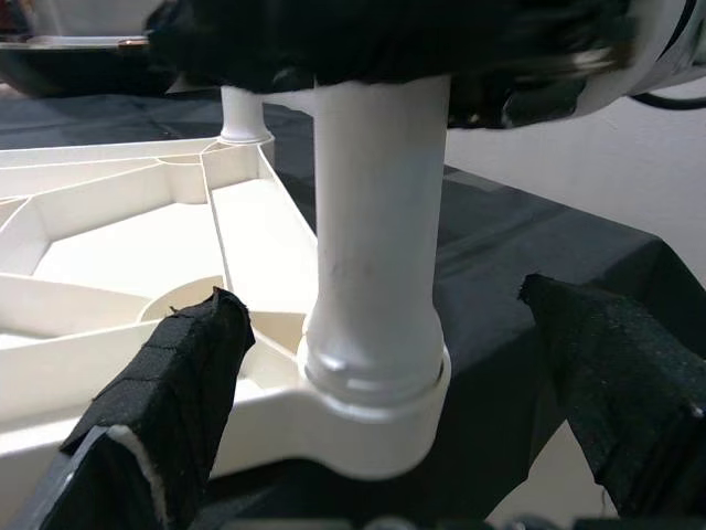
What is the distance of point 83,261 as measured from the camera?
0.26 meters

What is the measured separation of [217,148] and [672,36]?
1.137ft

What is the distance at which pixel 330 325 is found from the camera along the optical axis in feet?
0.48

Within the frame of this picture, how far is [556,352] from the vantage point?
3.62 inches

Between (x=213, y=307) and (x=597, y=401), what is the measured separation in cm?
7.4

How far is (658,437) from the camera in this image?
0.206 feet

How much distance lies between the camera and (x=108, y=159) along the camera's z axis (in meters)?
0.35

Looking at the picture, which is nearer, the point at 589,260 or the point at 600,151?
the point at 589,260

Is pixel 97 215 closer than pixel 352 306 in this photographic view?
No

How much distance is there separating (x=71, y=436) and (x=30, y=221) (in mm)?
264

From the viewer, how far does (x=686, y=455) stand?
0.06 meters

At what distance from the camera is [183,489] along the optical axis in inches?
2.78

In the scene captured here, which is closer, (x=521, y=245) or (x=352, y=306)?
(x=352, y=306)

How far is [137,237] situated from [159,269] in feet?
0.23

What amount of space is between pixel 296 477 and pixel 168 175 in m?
0.26

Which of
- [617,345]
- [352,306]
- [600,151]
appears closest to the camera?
[617,345]

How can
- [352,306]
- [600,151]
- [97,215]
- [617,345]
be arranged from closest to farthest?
[617,345]
[352,306]
[97,215]
[600,151]

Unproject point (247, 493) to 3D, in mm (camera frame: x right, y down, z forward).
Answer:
(-38, 81, 156)

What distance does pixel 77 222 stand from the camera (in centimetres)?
29.4

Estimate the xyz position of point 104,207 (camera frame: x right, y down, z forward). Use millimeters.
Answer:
(-173, -40, 305)

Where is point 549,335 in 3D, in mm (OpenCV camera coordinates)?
(42, 15, 95)

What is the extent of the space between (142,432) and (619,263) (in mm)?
338

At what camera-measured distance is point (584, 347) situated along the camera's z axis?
0.269 ft
